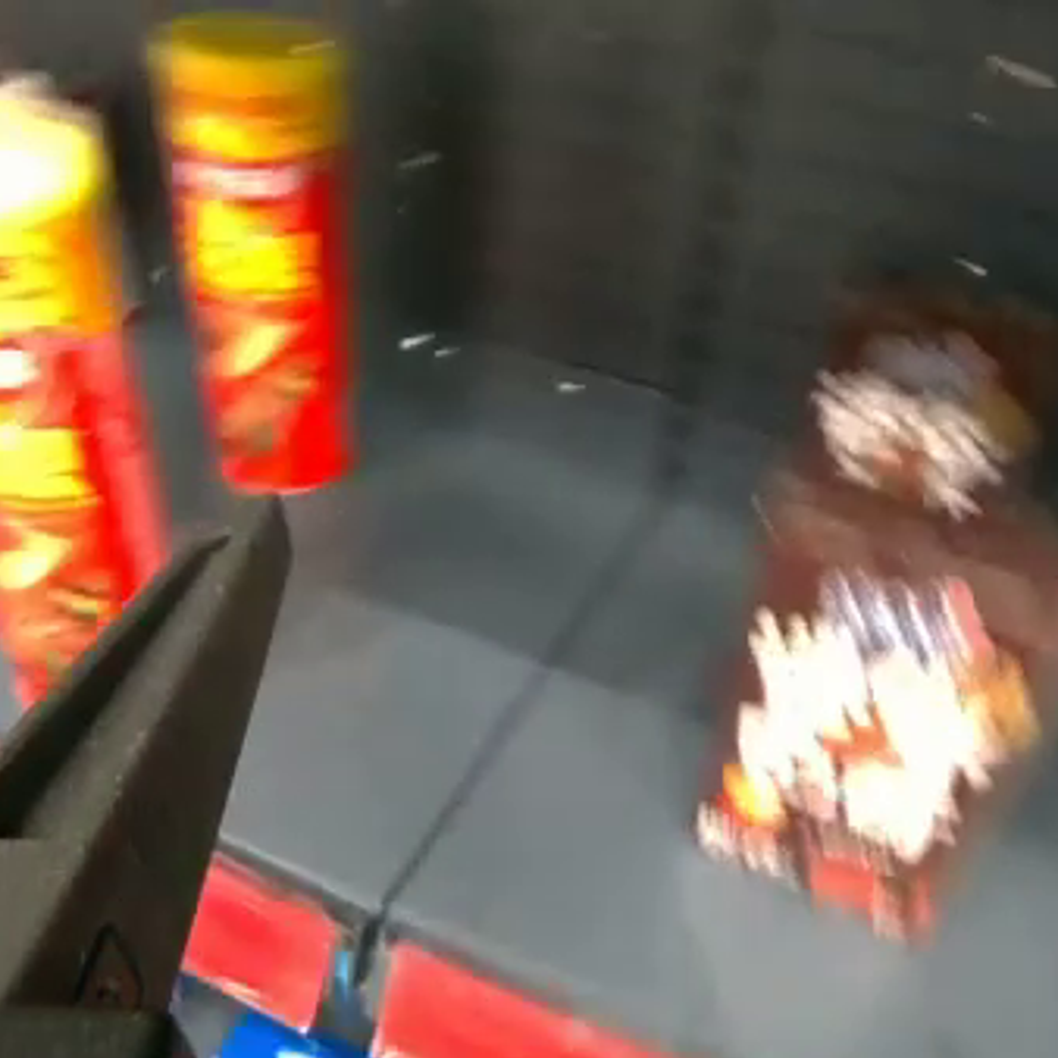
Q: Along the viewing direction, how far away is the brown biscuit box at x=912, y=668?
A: 29.5 cm.
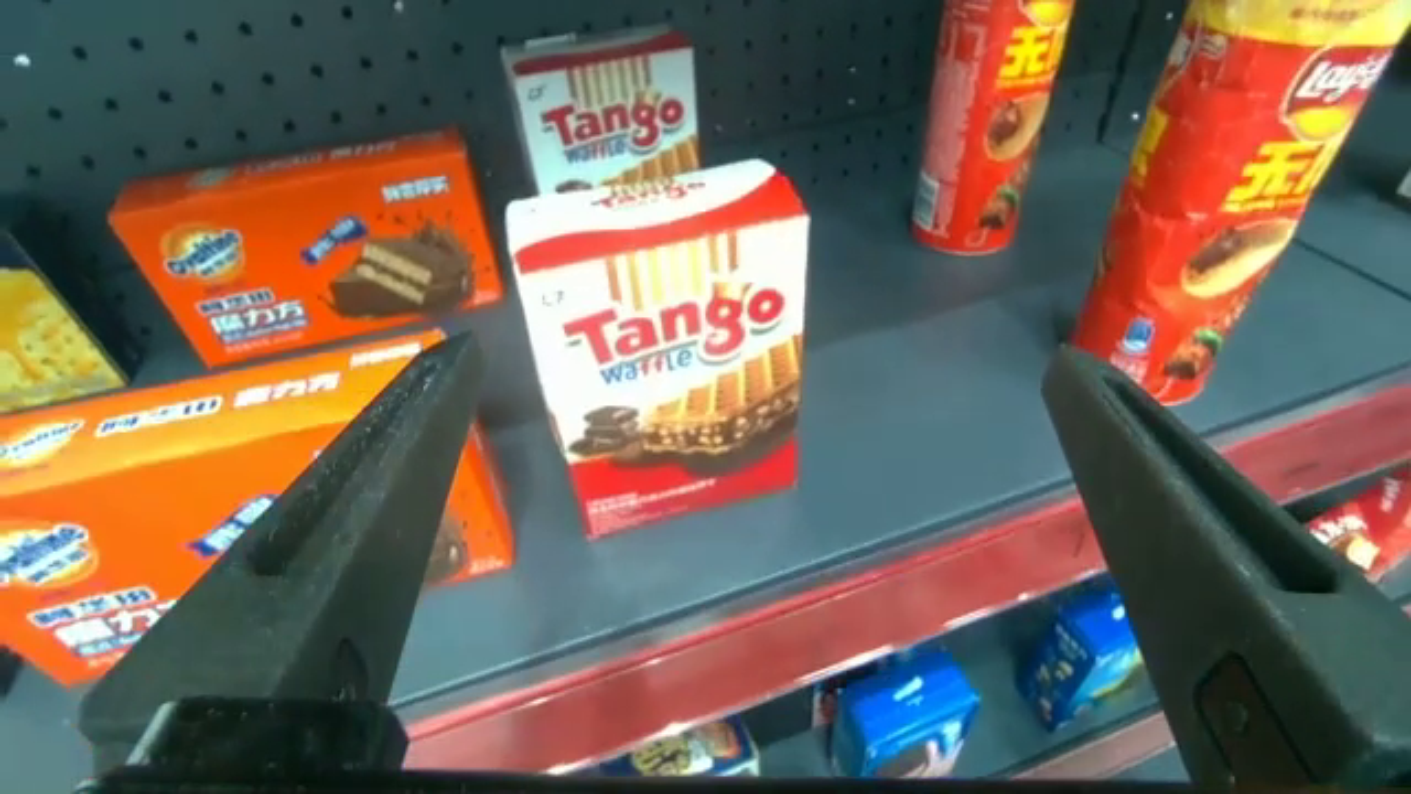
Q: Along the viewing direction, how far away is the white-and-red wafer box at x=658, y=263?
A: 23.5 cm.
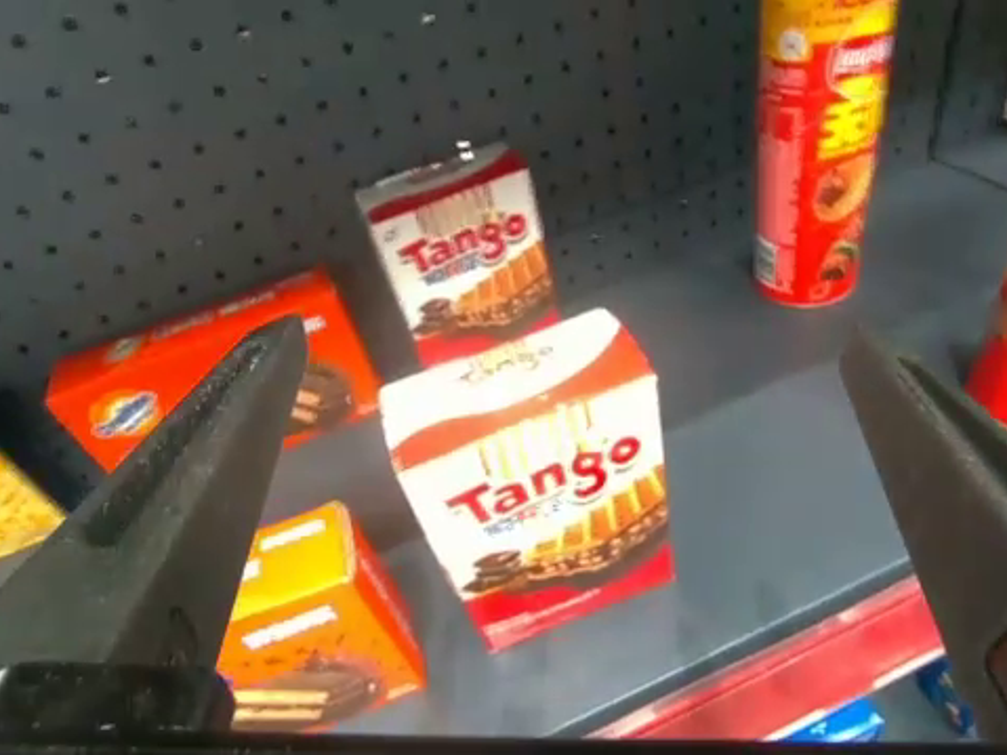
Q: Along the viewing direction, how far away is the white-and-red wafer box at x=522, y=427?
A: 24.3 cm.
